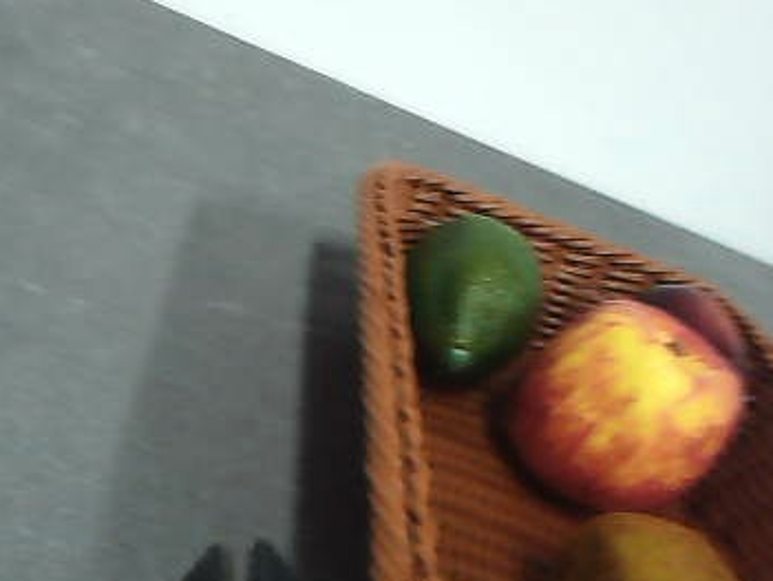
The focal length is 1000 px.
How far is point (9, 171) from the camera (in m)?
0.42
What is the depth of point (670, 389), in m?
0.33
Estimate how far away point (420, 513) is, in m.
0.24
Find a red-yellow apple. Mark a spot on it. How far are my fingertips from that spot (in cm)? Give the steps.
Where the fingertips would meet: at (249, 573), depth: about 12.3 cm
Red-yellow apple: at (630, 403), depth: about 32.9 cm
Forward = object depth - fingertip depth = 32.9 - 12.3 = 20.6 cm
Right of the fingertips: about 12.6 cm
Down from the fingertips: about -0.7 cm
Straight-line distance = sqrt(forward^2 + right^2 + down^2) = sqrt(20.6^2 + 12.6^2 + (-0.7)^2) = 24.2 cm
